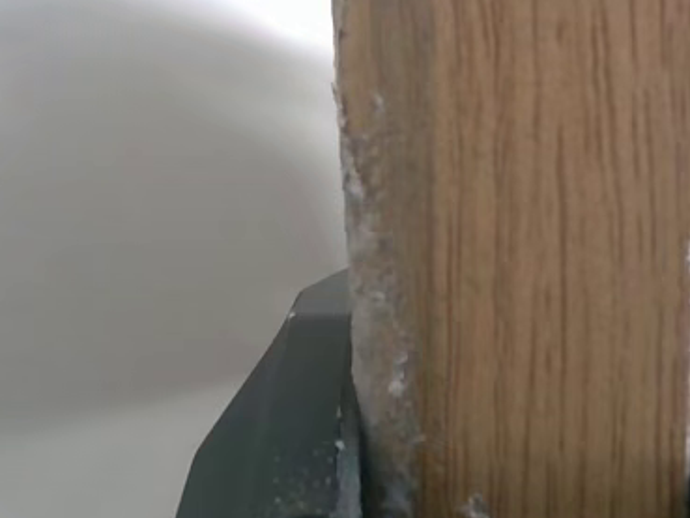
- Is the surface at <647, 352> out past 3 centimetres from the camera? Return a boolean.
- True
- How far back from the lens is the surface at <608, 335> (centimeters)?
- That's 5.9 centimetres.
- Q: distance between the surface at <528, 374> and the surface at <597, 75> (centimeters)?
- Roughly 2.5 centimetres.
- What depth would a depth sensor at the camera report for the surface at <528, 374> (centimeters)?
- Maybe 6.0 centimetres.
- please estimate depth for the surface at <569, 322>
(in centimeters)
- Roughly 5.9 centimetres from the viewpoint.
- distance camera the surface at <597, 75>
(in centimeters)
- The depth is 5.8 centimetres.
